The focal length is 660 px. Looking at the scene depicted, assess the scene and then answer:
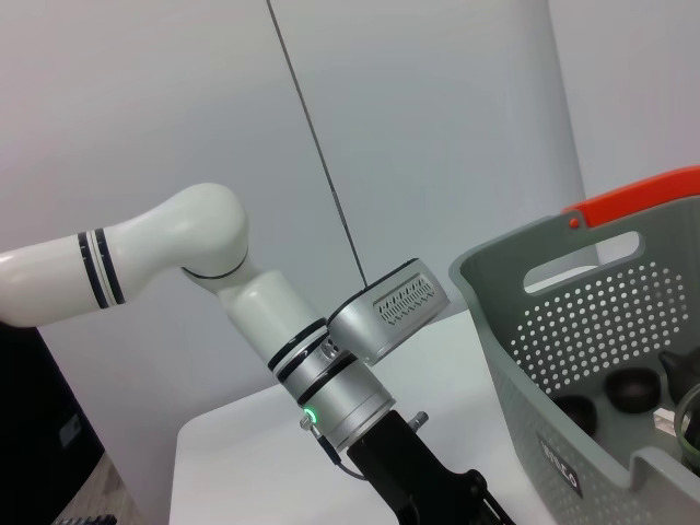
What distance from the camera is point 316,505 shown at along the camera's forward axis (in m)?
0.623

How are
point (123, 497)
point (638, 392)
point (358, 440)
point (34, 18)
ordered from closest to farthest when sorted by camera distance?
1. point (358, 440)
2. point (638, 392)
3. point (34, 18)
4. point (123, 497)

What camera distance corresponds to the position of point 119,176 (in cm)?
76.3

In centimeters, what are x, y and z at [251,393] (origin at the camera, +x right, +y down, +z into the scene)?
(-14.1, 16.8, 88.6)

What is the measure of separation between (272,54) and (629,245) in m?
0.499

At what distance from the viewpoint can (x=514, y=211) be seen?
859 mm

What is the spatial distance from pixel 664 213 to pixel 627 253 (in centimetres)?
28.7

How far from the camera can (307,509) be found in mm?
624

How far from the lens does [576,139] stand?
822 millimetres

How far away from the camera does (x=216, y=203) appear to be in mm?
467

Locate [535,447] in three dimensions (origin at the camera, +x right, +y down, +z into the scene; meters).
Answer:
(0.128, 0.130, 0.478)

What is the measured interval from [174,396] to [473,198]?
0.464m

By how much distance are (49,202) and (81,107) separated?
0.383 ft

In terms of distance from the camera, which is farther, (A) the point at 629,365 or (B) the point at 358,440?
(A) the point at 629,365

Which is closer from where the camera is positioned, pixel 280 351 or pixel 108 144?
pixel 280 351

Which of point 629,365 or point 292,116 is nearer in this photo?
point 629,365

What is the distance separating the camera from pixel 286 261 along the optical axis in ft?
2.729

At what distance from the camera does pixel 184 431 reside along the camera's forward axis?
0.833 m

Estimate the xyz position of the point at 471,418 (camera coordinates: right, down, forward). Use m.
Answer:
(0.115, 0.151, 0.663)

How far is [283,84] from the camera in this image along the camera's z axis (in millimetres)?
753

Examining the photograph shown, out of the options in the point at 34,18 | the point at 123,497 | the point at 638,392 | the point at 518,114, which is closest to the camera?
the point at 638,392

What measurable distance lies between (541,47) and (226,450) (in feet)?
1.946

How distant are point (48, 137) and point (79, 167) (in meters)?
0.044
